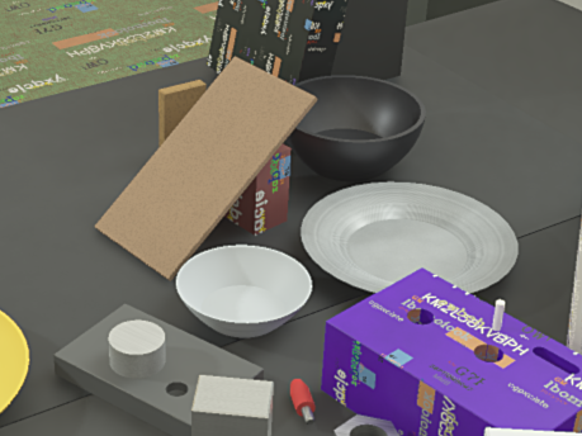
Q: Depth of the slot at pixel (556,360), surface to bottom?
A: 0.2 inches.
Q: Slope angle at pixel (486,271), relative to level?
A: 16 deg.
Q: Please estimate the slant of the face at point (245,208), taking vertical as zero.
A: 0 deg.
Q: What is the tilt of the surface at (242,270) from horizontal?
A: 52 deg.
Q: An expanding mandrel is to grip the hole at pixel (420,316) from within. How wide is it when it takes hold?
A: 0.6 inches.
